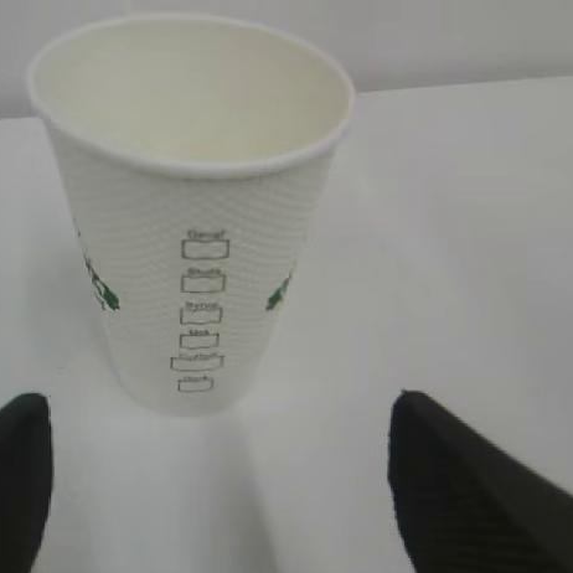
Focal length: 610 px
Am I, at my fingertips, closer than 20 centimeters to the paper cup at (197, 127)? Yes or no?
Yes
